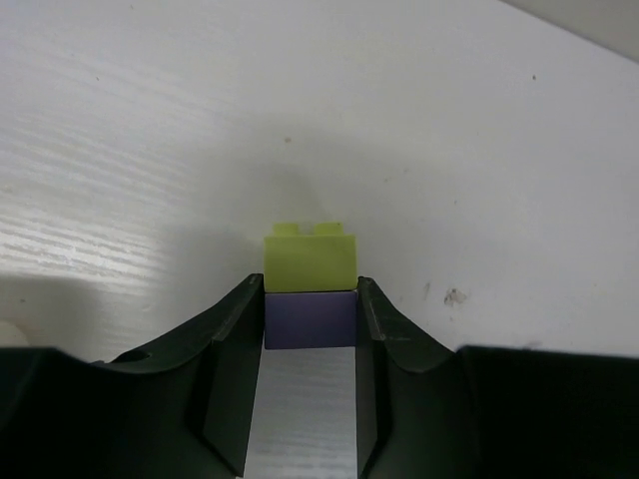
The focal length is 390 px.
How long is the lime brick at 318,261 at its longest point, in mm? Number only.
31
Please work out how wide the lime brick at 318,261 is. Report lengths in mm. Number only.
19
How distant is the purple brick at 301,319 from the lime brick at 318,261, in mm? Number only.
20
